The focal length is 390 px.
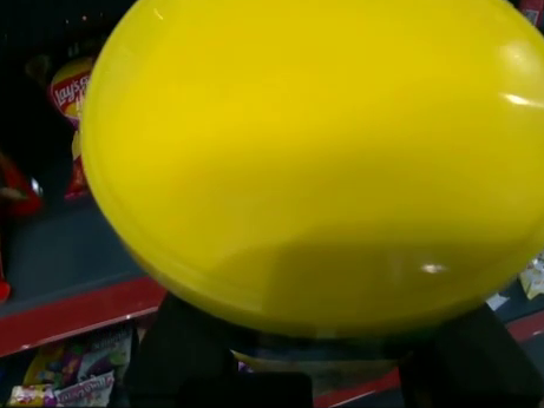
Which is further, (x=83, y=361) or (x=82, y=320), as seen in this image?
(x=83, y=361)

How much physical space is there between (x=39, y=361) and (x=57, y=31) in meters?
0.661

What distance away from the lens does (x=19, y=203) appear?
516 millimetres

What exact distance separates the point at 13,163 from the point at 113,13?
0.818 feet

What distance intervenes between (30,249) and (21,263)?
0.023 metres

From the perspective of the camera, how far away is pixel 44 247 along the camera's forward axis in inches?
17.95

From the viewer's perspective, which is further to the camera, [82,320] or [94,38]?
[94,38]

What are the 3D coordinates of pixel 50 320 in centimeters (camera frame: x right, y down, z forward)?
(-22.8, 12.0, 39.3)

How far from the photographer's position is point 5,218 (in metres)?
0.514

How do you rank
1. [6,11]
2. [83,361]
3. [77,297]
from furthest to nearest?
1. [83,361]
2. [6,11]
3. [77,297]

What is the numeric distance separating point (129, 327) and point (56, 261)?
442 millimetres

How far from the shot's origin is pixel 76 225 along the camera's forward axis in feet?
1.568

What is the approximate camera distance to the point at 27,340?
393 mm

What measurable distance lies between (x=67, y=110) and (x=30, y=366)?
0.608m

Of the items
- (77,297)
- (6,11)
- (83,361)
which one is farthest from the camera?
(83,361)

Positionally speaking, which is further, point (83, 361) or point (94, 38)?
point (83, 361)

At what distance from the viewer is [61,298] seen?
39.2 centimetres

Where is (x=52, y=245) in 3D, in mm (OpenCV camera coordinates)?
(-260, 50, 455)

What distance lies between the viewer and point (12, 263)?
44.1 centimetres

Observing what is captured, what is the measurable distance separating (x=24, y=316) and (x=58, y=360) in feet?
1.610

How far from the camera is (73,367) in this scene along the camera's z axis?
77.7 centimetres

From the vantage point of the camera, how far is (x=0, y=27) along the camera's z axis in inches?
19.89

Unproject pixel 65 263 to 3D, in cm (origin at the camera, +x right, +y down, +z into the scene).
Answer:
(-22.9, 6.7, 42.5)
